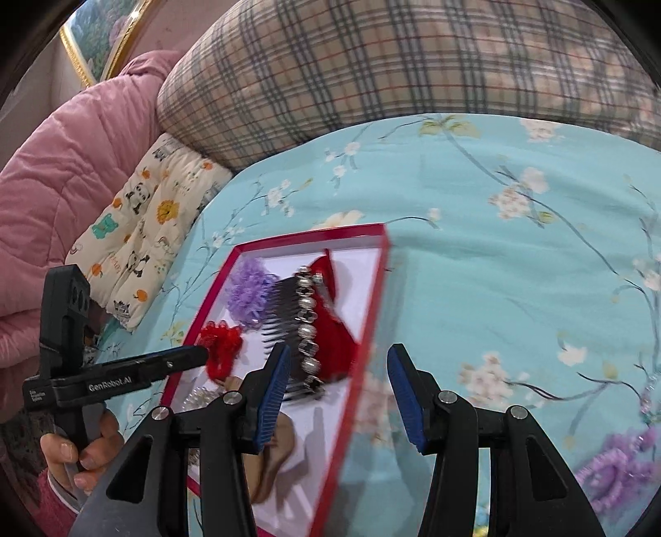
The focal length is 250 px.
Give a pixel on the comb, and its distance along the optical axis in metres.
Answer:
[306, 322], 0.199 metres

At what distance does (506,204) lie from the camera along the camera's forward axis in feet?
0.674

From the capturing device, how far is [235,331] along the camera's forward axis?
254mm

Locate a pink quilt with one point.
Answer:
(62,165)

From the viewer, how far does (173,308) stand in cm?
36.1

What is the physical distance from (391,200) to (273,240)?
147 mm

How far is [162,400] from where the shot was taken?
217mm

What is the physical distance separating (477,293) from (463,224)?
0.074 metres

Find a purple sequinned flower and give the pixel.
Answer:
(616, 467)

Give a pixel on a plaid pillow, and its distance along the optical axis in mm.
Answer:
(393, 83), 276 mm

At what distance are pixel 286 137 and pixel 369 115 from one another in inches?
6.73

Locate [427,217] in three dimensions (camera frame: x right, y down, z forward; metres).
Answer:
(0.093, -0.067, 0.241)

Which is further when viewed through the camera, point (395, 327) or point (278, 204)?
point (278, 204)

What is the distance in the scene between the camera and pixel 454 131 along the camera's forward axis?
25.4 cm

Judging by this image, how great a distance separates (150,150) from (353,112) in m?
0.506

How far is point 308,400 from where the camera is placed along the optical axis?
189mm

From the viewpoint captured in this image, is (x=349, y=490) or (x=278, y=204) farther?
(x=278, y=204)

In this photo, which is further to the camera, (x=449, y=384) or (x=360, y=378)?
(x=360, y=378)

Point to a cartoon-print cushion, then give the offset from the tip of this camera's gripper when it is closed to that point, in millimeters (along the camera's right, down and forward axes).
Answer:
[145,223], offset (-433, -173, 320)

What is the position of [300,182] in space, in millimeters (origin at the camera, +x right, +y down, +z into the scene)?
(-53, -151, 358)

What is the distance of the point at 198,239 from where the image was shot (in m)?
0.432

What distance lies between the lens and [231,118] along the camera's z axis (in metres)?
0.402
